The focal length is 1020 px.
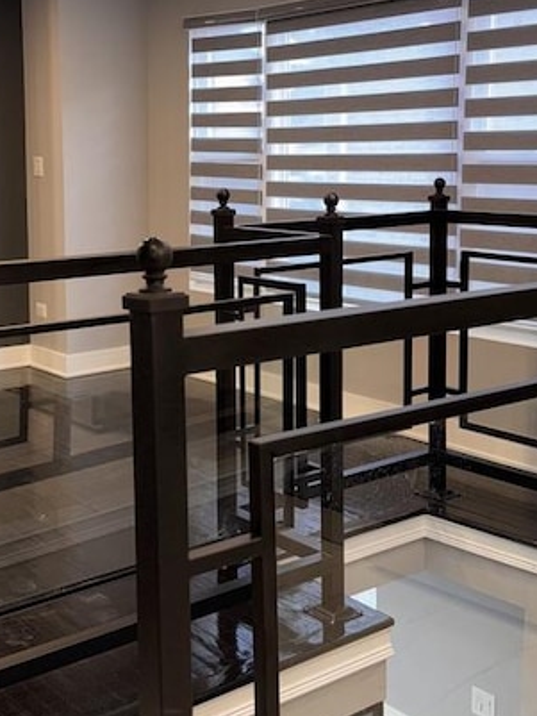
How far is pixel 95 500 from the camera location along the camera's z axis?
329cm

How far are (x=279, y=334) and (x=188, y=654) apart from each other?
0.41 metres

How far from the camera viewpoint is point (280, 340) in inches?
50.3

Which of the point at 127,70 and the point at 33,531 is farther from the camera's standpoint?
the point at 127,70

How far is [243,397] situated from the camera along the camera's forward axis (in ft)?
11.0

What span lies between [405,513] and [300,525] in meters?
1.62

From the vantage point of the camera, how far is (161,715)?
1263 mm

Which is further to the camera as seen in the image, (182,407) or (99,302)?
(99,302)

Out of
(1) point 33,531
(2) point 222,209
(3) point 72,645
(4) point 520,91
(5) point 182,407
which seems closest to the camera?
(5) point 182,407

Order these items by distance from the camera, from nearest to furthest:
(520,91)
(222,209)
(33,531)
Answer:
(33,531), (222,209), (520,91)

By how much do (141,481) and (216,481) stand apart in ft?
6.87

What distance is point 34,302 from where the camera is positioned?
6.55 meters

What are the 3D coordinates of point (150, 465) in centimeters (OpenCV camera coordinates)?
(-14, 12, 121)

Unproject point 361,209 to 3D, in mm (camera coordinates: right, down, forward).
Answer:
(488, -788, 5381)

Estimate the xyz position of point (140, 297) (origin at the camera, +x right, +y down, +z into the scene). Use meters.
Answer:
(-0.15, -0.07, 1.18)

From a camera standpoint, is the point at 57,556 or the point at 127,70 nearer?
the point at 57,556

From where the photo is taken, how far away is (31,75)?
6.27m

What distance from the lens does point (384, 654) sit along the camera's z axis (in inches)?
118

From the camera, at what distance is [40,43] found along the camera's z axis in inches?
243

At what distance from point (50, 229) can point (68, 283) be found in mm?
358

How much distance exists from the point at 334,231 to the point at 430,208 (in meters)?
1.23

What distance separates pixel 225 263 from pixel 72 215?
338cm

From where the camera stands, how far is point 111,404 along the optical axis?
3686 mm
